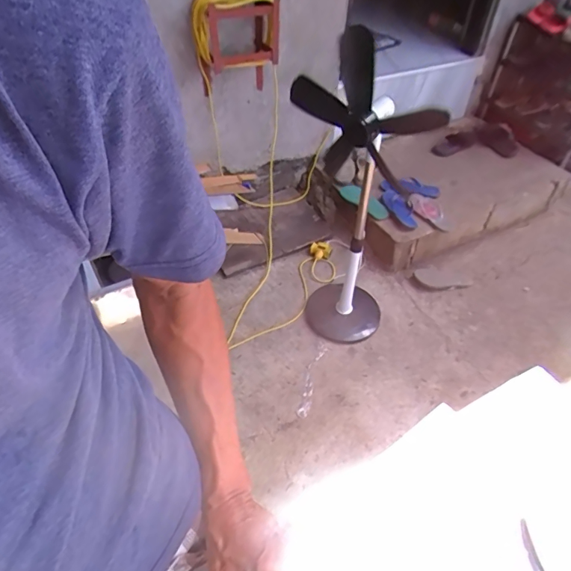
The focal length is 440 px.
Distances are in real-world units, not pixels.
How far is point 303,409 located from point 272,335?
0.309 m

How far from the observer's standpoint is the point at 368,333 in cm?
161.1

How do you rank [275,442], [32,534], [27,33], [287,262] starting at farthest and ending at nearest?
[287,262]
[275,442]
[32,534]
[27,33]

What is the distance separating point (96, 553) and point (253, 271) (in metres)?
1.522

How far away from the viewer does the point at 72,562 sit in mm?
268

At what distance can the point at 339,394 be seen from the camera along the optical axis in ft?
4.690

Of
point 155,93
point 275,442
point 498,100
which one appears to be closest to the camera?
point 155,93

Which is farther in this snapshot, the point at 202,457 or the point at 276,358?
the point at 276,358

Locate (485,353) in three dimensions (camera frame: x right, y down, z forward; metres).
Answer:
(0.708, 0.242, 1.552)

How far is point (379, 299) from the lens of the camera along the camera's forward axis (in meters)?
1.718

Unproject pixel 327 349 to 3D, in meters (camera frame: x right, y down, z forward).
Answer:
(0.149, 0.225, 1.545)

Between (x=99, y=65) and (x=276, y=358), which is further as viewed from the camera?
(x=276, y=358)

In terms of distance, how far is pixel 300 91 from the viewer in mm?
1073

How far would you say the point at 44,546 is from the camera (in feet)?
0.821

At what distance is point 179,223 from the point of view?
0.278 m

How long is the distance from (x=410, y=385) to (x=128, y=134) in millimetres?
1394

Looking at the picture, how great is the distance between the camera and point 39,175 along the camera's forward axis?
0.608 ft

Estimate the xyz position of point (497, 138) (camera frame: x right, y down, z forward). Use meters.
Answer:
(1.051, -0.729, 2.173)

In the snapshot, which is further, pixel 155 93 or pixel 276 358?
pixel 276 358

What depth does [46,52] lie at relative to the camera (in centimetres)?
16.6

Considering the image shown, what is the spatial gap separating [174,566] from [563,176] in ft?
7.147

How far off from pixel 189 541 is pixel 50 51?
424 millimetres

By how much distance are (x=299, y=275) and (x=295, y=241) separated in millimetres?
201
